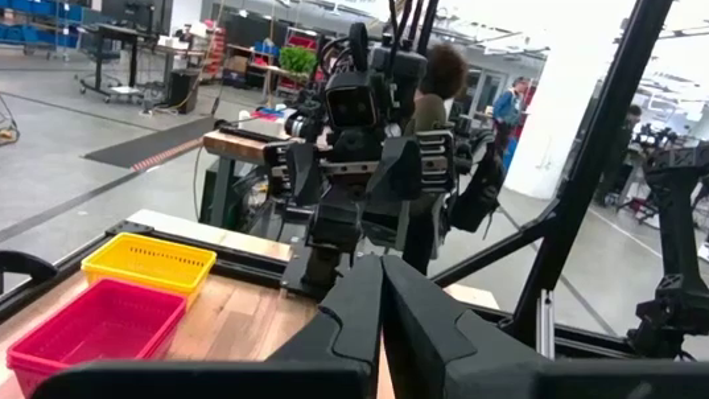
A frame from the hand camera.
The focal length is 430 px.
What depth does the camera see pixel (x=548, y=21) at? 4594 millimeters
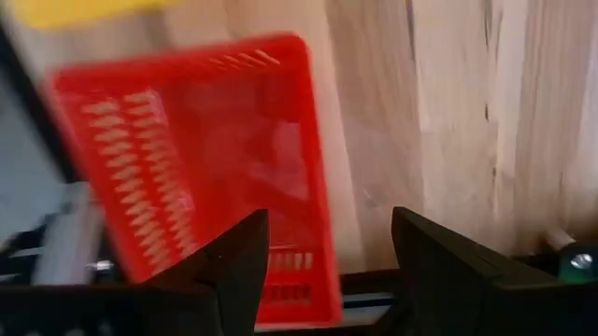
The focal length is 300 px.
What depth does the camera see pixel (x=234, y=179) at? 201 millimeters
